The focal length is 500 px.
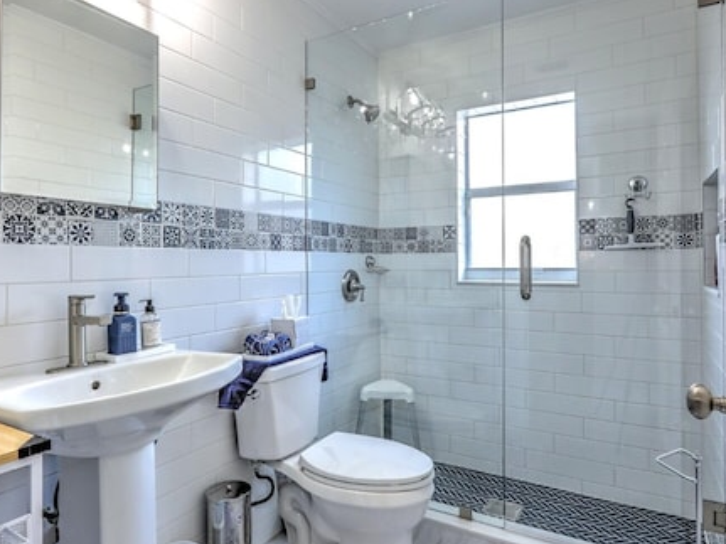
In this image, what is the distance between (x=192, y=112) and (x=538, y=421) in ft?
6.81

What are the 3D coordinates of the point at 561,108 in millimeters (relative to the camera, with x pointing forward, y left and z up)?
(2433, -954, 786)

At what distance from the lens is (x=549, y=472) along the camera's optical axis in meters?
2.45

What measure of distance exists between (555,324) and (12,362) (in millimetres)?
2168

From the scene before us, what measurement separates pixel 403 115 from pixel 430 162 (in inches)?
11.8

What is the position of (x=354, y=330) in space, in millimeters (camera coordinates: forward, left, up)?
(2625, 45, -306)

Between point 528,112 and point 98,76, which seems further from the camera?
point 528,112

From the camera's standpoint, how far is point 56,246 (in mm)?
1323

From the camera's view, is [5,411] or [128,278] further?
[128,278]

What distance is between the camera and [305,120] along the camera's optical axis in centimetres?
235

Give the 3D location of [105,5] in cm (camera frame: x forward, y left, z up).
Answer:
(146, 76, 78)

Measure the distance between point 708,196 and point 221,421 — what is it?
212 cm

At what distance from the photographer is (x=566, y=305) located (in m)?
2.43

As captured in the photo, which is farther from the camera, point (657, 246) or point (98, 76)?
point (657, 246)

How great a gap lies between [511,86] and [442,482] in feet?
6.37

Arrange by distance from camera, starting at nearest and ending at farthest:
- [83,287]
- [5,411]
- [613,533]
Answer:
[5,411], [83,287], [613,533]

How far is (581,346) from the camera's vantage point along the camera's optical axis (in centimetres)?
241

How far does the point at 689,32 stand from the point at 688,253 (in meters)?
0.93

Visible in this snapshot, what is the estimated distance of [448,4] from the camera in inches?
94.2

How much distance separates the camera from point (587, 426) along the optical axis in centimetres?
240

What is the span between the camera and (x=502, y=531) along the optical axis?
1.97 metres

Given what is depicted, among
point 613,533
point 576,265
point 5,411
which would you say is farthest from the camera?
point 576,265

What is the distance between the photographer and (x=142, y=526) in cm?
124
